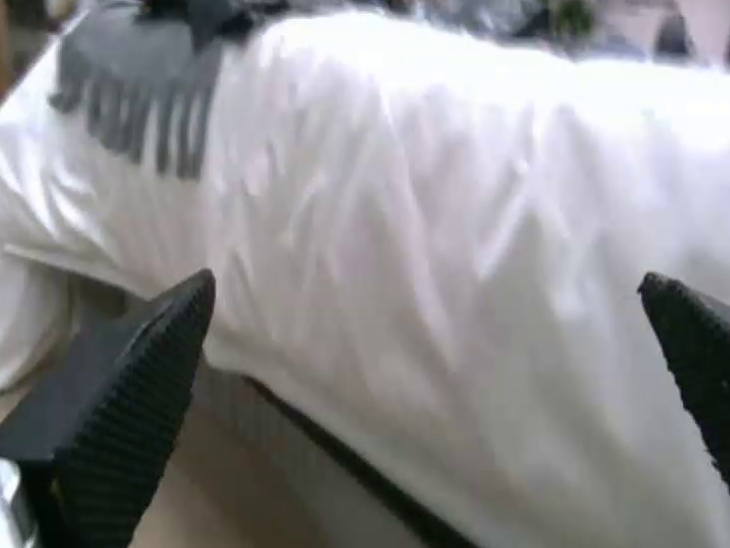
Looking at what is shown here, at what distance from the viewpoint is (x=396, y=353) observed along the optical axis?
40.1 cm

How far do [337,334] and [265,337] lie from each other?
0.384 ft

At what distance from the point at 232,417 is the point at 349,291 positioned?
55.0cm

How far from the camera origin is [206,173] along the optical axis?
1.868 ft

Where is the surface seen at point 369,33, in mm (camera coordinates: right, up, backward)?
(5, 168, -459)

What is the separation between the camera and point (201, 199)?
575mm

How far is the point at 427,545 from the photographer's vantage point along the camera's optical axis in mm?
511

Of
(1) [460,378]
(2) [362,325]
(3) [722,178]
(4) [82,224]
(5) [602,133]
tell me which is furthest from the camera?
(4) [82,224]

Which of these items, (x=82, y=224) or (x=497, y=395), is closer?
(x=497, y=395)

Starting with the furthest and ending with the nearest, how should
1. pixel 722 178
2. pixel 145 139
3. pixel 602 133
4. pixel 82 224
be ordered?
pixel 82 224 > pixel 145 139 > pixel 602 133 > pixel 722 178

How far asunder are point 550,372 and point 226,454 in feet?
2.254

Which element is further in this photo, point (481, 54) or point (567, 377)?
point (481, 54)

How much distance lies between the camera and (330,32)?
48.0 centimetres

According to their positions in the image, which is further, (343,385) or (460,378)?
(343,385)

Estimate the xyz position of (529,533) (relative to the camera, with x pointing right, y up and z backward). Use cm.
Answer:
(12.1, -14.2, -35.1)

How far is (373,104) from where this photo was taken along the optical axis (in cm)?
41.7

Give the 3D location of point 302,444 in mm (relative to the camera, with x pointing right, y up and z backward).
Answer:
(-90, -191, -735)

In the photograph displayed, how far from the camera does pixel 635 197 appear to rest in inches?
11.47

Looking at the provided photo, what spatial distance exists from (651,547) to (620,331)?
9.9cm

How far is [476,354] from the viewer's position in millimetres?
351

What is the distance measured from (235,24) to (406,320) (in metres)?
0.335

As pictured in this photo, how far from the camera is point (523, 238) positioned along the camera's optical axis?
327 millimetres

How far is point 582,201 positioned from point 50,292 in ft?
3.102
